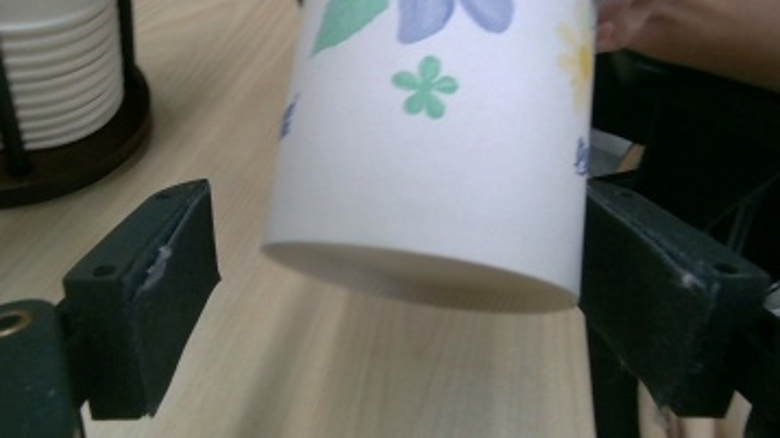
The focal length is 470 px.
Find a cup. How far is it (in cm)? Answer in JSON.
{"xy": [428, 214], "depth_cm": 6.4}
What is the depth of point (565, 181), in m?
0.07
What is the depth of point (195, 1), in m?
0.31
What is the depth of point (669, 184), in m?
0.36
